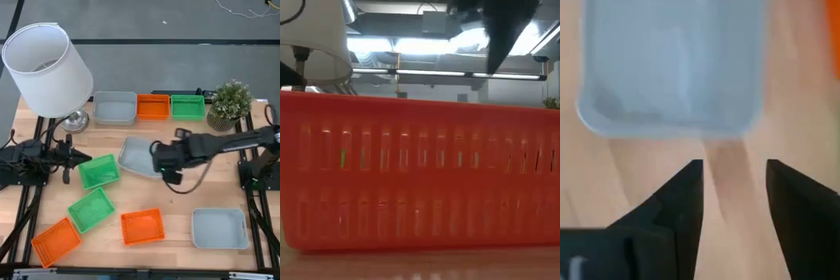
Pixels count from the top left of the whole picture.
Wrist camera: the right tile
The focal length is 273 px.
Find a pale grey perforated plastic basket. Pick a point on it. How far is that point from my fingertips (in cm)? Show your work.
Where the fingertips would meet: at (730, 175), depth: about 10.9 cm
Pale grey perforated plastic basket: at (672, 58), depth: about 27.9 cm
Forward = object depth - fingertip depth = 27.9 - 10.9 = 17.0 cm
Right of the fingertips: about -4.3 cm
Down from the fingertips: about -9.1 cm
Straight-line distance = sqrt(forward^2 + right^2 + down^2) = sqrt(17.0^2 + (-4.3)^2 + (-9.1)^2) = 19.8 cm
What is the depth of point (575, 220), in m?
0.254
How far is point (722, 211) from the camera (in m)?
0.310
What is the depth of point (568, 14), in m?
0.242
